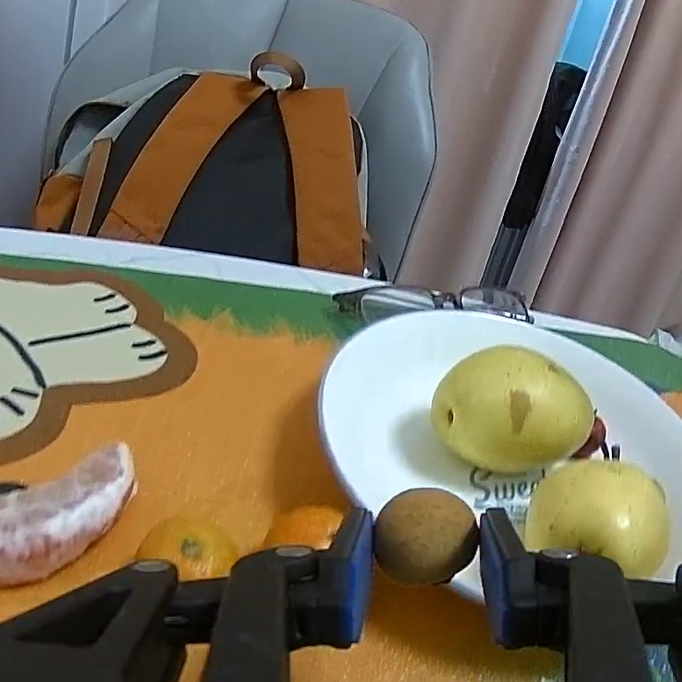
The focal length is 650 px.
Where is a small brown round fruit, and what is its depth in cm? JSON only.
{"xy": [427, 536], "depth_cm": 14.0}
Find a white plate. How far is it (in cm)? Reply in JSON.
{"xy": [374, 416], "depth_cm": 30.5}
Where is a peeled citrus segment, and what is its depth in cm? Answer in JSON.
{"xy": [36, 534], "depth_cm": 19.5}
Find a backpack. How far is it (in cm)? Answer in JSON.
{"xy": [225, 170], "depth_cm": 60.9}
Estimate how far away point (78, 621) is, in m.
0.081
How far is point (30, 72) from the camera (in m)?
0.776
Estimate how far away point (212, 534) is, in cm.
21.2
